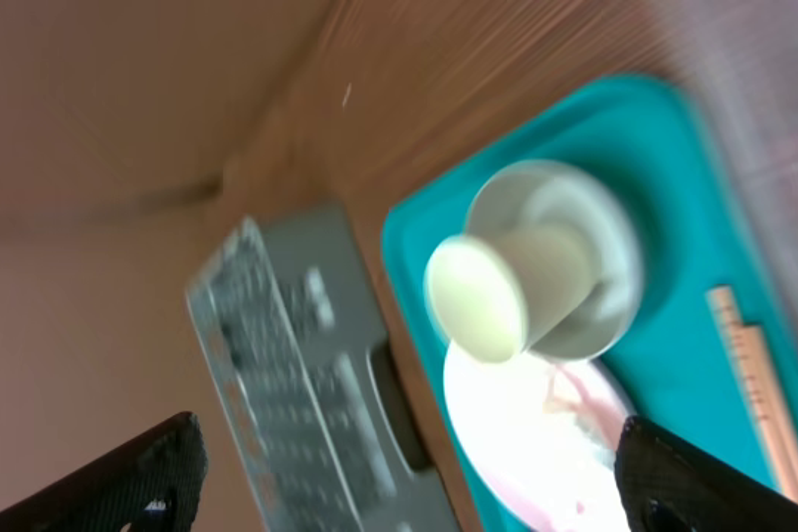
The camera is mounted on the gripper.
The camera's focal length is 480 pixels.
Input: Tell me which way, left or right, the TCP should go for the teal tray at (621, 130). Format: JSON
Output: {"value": "right"}
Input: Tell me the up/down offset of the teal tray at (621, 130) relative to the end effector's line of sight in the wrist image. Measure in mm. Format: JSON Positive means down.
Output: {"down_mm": -28}
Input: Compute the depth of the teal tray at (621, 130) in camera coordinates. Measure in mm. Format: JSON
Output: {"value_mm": 270}
